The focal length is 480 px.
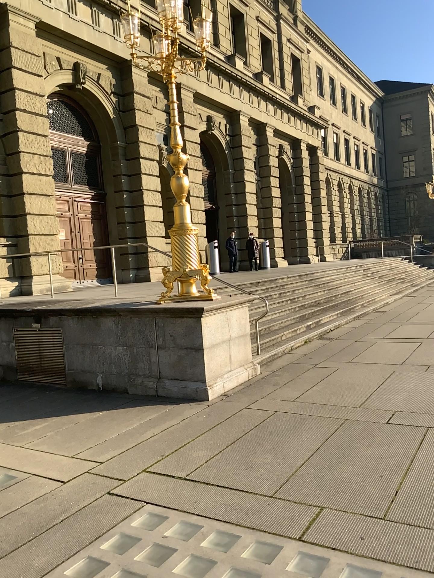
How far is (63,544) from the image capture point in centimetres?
285

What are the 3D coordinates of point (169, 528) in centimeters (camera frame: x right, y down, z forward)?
(-28, 151, 294)

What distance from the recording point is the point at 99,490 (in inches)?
138

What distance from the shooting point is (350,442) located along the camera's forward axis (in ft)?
13.1

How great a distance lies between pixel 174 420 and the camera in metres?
4.95

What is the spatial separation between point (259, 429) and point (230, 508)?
1.40 meters

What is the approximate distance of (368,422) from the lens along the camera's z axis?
438cm

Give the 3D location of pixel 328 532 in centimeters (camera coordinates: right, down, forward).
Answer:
(64, 143, 275)

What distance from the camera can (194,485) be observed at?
346 centimetres

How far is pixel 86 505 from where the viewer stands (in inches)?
130

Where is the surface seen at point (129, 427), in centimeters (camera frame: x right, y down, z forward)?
(-88, 146, 486)

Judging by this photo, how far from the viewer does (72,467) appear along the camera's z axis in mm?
3920

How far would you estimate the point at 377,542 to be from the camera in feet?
8.61

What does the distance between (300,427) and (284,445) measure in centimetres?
43
